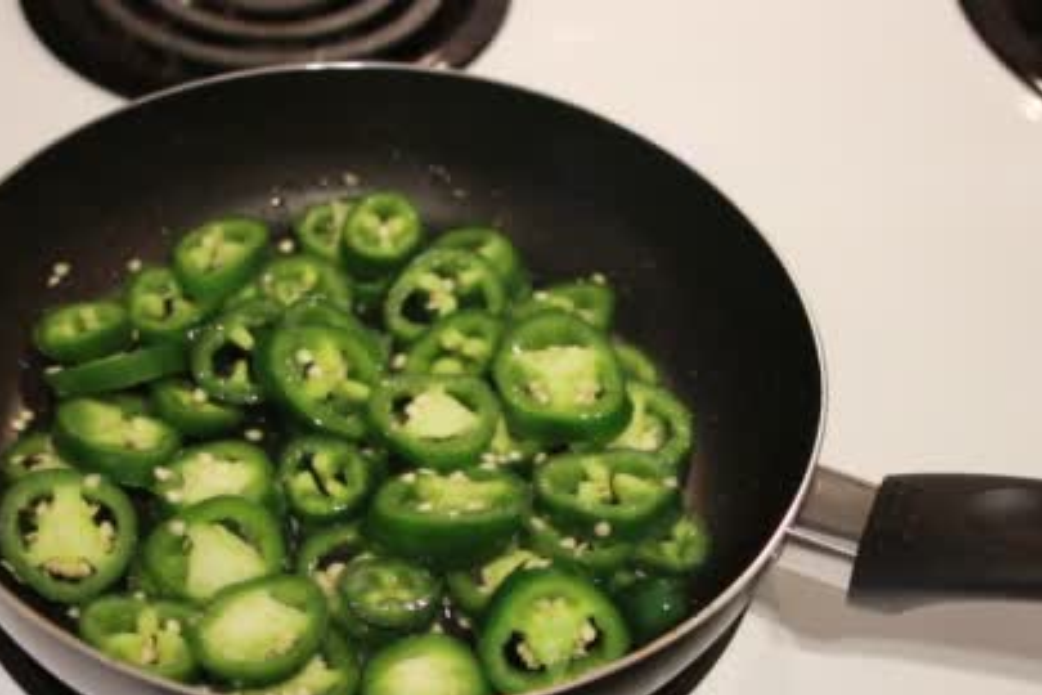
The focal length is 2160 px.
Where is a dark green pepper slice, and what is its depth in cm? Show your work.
Pixel: (448, 516)
Edges: (366, 523), (526, 508)
Apparent span = √((526 - 366)² + (523 - 508)²) = 161 px
Real span ≈ 4.5 cm
Distance = focal length · real span / apparent span = 2160 · 4.5 / 161 = 60.4 cm
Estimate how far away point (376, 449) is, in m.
0.639
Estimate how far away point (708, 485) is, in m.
0.649
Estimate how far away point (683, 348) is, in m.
0.679
